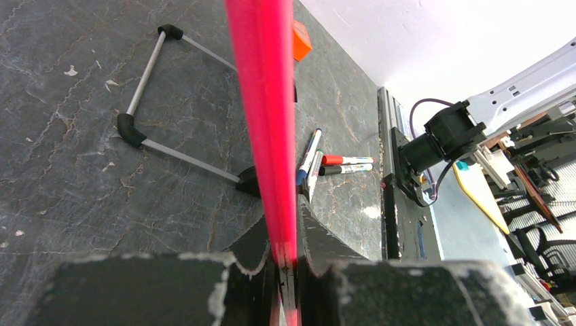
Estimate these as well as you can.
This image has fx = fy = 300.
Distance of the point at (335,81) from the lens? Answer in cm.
~57.2 cm

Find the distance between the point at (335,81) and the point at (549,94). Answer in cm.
~33.2 cm

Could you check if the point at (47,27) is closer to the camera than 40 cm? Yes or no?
yes

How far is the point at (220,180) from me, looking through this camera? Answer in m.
~0.248 m

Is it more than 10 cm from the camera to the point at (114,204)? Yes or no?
yes

